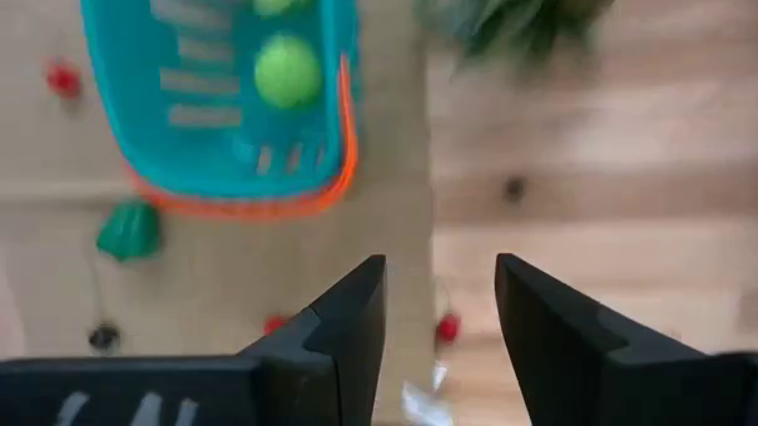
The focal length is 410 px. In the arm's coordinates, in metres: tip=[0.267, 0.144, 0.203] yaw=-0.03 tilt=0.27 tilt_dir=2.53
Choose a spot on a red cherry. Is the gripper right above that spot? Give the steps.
Red cherry: pixel (449, 323)
Going straight down, the gripper lands at: (486, 166)
Offset right in the picture ~ -0.024 m
Offset up in the picture ~ -0.131 m
Picture right, in the arm's axes = (cos(yaw), sin(yaw)) = (cos(-0.03), sin(-0.03)) = (1.000, -0.030)
Picture up, in the arm's axes = (-sin(yaw), cos(yaw)) = (0.030, 1.000)
Move = offset right * picture right + offset up * picture up = -0.024 * (1.000, -0.030) + (-0.131) * (0.030, 1.000) = (-0.028, -0.130) m
Goal = tip + move = (0.267, 0.144) + (-0.028, -0.130) = (0.239, 0.014) m
Distance to move = sqrt((-0.028)**2 + (-0.130)**2) = 0.133 m
Lined up (within 0.02 m)? 0.133 >= 0.02, so no
